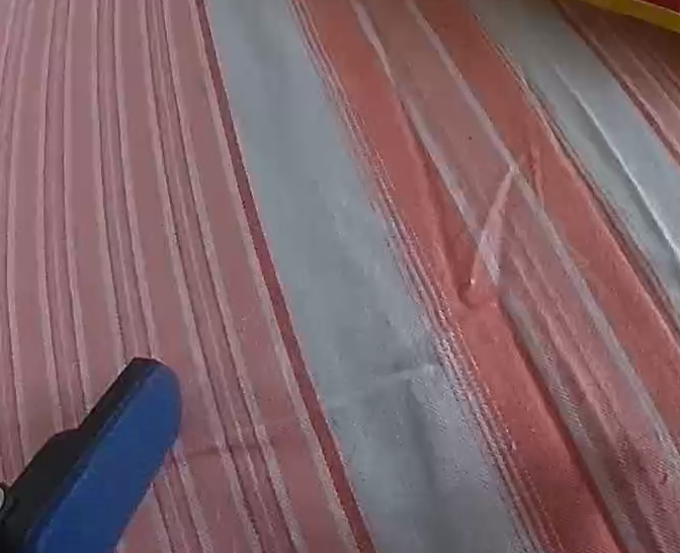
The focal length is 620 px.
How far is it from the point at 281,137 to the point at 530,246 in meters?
0.067

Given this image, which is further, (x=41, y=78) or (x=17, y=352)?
(x=41, y=78)

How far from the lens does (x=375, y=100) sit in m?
0.158

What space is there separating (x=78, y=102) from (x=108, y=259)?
0.182 ft

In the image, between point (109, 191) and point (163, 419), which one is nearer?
point (163, 419)

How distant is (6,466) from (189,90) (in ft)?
0.352

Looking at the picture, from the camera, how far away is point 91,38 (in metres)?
0.177

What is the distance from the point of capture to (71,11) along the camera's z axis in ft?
0.607

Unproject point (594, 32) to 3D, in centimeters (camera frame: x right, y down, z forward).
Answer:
(7.8, -7.4, 17.0)

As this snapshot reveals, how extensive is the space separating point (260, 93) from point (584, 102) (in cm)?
8.9

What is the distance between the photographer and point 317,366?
0.125 metres

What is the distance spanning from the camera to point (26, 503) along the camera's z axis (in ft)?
0.246

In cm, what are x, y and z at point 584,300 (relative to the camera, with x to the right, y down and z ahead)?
(5.3, 0.6, 12.9)

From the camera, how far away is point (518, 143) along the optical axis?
0.150 metres

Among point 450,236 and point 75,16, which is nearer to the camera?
point 450,236

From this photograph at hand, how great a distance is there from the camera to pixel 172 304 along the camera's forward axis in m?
0.133

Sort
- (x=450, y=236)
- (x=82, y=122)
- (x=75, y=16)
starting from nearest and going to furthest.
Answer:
1. (x=450, y=236)
2. (x=82, y=122)
3. (x=75, y=16)

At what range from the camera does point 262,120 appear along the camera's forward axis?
0.157m

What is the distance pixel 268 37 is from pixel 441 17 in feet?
0.173

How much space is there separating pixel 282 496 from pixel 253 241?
0.057 meters

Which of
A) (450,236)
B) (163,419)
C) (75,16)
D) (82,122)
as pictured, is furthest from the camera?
(75,16)

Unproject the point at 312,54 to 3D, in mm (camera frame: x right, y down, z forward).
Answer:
(-9, -62, 168)

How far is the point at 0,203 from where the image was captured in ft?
0.484
